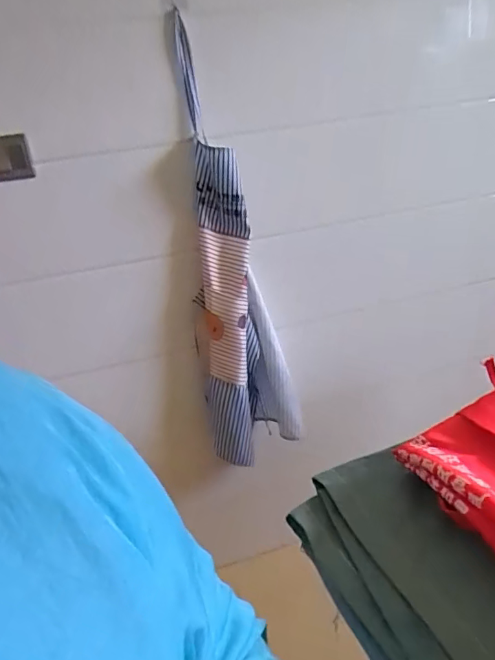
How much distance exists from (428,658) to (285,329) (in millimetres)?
1265

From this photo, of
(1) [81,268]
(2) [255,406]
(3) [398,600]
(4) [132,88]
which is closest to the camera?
(3) [398,600]

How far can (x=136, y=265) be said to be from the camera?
1.184 meters

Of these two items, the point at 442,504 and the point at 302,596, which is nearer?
the point at 442,504

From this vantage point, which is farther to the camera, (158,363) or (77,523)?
(158,363)

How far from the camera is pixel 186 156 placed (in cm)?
111.3

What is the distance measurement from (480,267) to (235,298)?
114.7 cm

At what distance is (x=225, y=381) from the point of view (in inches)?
47.77

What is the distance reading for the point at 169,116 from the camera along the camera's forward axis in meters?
1.068

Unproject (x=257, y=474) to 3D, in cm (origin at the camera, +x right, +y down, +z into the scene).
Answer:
(3.2, 45.2, 150.8)

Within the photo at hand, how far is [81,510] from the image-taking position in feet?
0.650

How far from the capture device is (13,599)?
165mm

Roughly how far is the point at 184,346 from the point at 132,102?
56.9cm

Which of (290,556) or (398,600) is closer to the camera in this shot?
(398,600)

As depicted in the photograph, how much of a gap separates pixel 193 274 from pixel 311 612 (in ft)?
3.423

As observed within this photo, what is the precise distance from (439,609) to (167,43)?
1131 millimetres

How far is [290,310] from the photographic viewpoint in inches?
59.98

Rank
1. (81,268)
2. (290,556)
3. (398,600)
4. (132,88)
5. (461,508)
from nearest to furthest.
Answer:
(398,600)
(461,508)
(132,88)
(81,268)
(290,556)

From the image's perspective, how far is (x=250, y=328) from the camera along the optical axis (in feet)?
4.005

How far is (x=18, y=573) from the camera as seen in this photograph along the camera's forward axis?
17.0 cm

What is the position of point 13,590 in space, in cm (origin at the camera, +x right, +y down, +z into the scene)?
(-8.0, 8.9, 16.6)

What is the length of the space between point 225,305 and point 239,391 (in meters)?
0.223

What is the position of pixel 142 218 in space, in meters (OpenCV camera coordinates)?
(-0.249, -0.265, 1.153)
